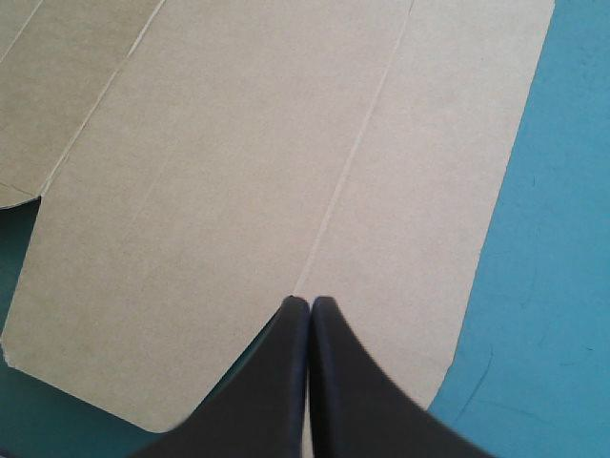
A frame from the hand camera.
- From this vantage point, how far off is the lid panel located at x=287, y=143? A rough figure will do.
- 32 centimeters
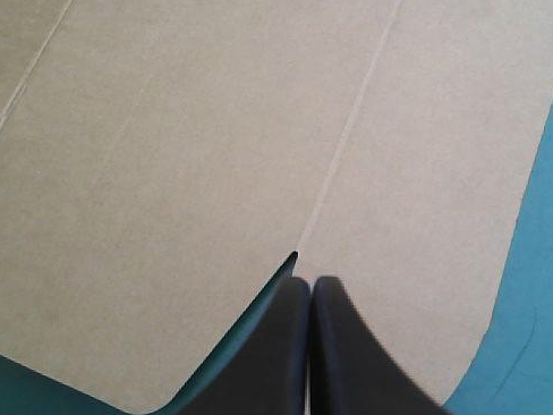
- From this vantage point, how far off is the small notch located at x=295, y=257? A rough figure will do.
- 29 centimeters
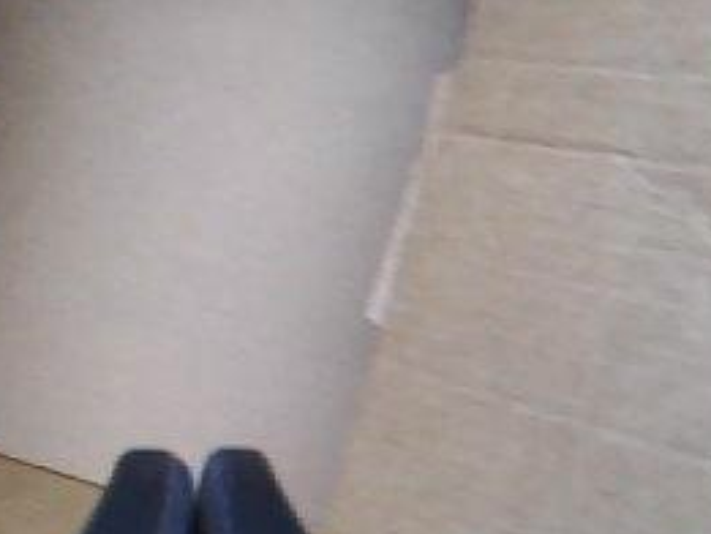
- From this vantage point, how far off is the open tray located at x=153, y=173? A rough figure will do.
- 36 centimeters
